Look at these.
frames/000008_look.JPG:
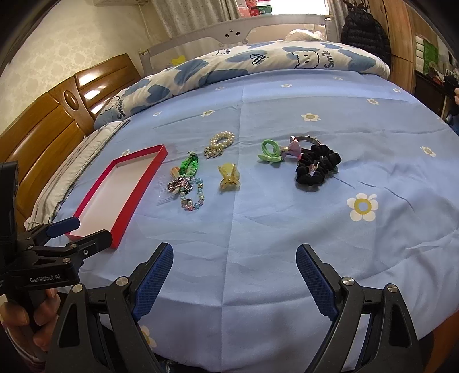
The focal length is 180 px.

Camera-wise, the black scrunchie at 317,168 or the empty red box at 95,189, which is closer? the black scrunchie
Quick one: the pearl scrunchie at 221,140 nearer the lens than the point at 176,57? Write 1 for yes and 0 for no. 1
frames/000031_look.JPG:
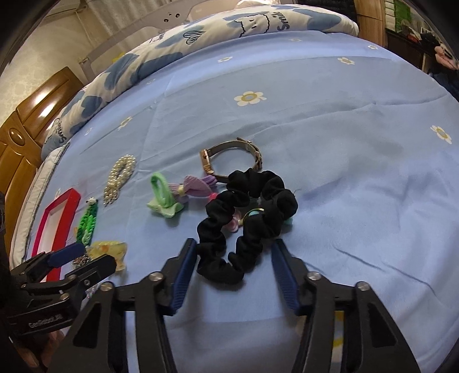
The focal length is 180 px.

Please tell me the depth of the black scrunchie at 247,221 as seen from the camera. 5 inches
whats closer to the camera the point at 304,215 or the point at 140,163 the point at 304,215
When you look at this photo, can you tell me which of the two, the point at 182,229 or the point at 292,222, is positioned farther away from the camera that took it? the point at 182,229
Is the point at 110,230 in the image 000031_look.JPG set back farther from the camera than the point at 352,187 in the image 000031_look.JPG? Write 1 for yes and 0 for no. 1
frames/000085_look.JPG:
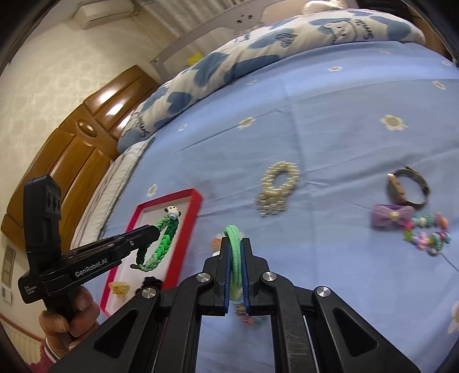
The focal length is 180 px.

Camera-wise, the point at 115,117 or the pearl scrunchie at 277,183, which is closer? the pearl scrunchie at 277,183
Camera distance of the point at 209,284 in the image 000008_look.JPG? 7 inches
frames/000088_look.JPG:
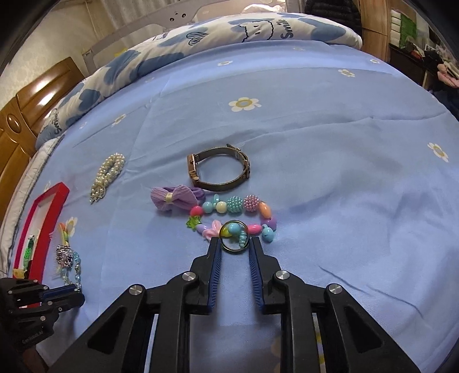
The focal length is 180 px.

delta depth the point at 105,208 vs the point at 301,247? 3 inches
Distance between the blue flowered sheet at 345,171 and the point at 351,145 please 2 inches
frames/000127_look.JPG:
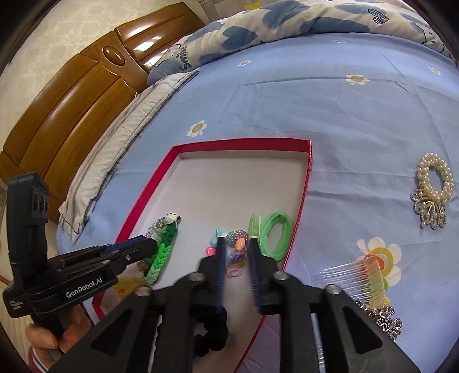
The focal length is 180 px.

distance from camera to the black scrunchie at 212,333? 4 inches
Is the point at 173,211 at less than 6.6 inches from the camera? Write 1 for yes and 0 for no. 0
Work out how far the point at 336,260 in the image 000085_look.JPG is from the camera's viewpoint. 6 inches
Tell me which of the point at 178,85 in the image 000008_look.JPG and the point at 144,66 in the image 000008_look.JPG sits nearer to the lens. the point at 178,85 in the image 000008_look.JPG
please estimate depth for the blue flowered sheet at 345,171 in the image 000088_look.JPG 6 inches
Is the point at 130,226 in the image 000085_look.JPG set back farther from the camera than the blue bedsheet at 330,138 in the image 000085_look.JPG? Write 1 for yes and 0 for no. 1
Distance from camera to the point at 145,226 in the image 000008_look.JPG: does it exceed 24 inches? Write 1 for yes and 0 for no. 0
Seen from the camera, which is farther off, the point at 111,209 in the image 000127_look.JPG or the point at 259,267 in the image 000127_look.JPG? the point at 111,209 in the image 000127_look.JPG
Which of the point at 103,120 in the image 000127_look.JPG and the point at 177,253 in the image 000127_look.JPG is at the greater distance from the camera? the point at 103,120 in the image 000127_look.JPG
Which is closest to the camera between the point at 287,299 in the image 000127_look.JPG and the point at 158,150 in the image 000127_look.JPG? the point at 287,299 in the image 000127_look.JPG
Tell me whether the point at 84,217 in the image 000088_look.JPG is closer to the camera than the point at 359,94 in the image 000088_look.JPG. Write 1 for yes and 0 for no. 1
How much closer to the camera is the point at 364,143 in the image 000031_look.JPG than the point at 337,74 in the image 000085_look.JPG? 8 inches
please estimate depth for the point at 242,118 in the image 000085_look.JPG 17 inches
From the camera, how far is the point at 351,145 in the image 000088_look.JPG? 6 inches
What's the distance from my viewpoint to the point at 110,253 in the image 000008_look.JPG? 10 inches
